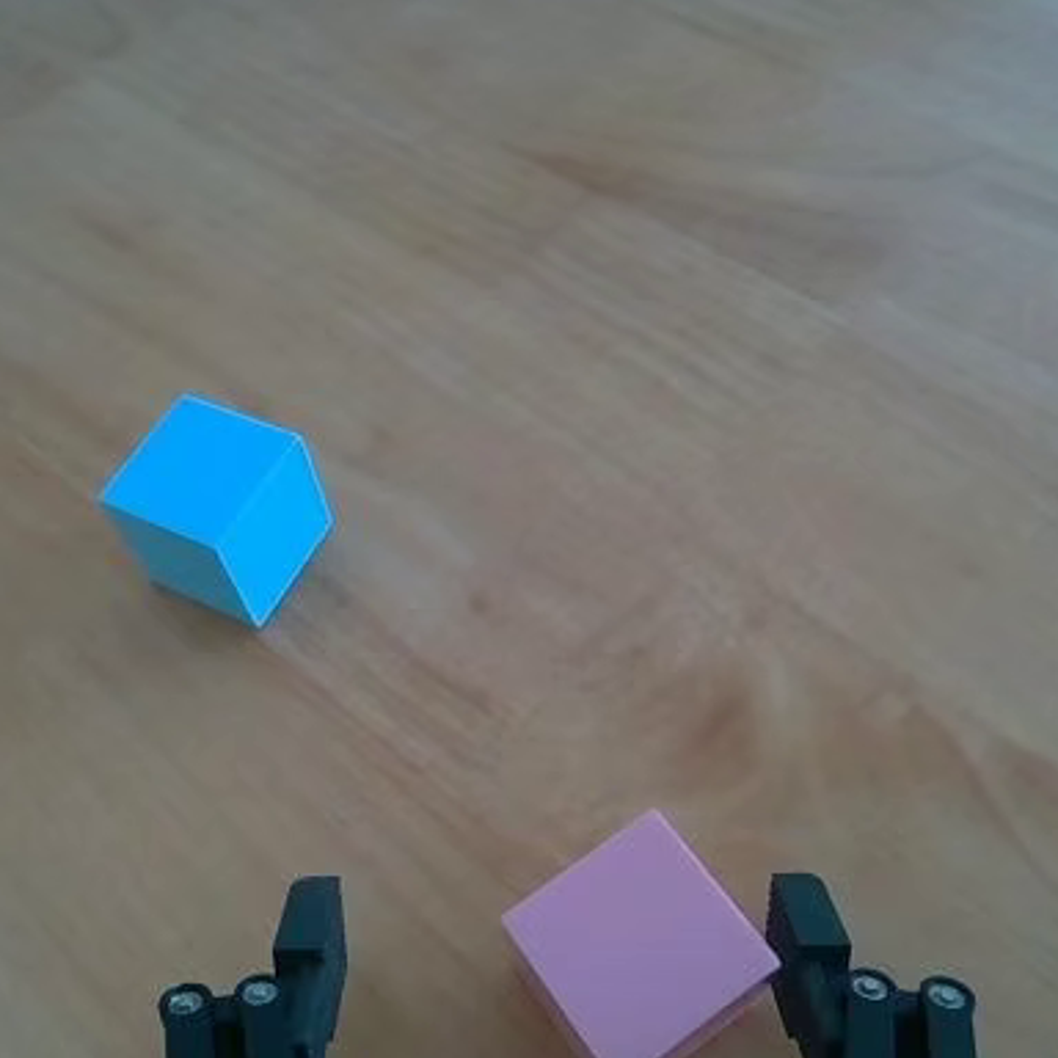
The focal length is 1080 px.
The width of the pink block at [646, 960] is three centimetres.
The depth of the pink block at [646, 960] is sixteen centimetres.
